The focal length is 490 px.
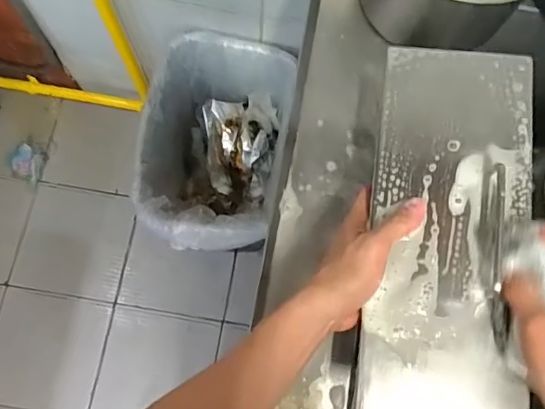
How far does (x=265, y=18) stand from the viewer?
91.9 cm

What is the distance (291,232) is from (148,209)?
45.8 centimetres

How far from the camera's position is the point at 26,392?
137.1 centimetres

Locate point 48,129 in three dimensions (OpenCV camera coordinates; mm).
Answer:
(-655, -218, 1430)

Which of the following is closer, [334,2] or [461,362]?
[461,362]

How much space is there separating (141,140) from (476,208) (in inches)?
27.14

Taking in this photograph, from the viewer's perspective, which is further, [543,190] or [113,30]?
[113,30]

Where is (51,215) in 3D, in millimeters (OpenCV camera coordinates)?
(-742, 37, 1644)

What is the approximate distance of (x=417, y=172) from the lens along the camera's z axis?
1.407ft

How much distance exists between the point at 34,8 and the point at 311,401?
1.04 metres

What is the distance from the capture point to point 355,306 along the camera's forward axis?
39.6 centimetres

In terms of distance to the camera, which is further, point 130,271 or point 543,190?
point 130,271

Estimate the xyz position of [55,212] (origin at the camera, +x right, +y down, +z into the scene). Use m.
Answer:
(-0.733, 0.026, 1.650)

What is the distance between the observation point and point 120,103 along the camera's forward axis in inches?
61.07

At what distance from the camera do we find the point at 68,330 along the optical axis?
1423 millimetres

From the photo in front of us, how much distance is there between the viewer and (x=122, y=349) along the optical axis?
1.33m

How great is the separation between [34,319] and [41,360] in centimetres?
11.7

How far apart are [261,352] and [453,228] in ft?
0.63

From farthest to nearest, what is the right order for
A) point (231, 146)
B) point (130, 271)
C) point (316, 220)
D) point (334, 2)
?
point (130, 271)
point (231, 146)
point (334, 2)
point (316, 220)

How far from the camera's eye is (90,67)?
4.378ft

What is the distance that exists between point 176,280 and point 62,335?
0.38 meters

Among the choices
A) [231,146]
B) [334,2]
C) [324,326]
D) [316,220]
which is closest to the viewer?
[324,326]

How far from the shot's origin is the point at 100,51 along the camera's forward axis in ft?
4.25
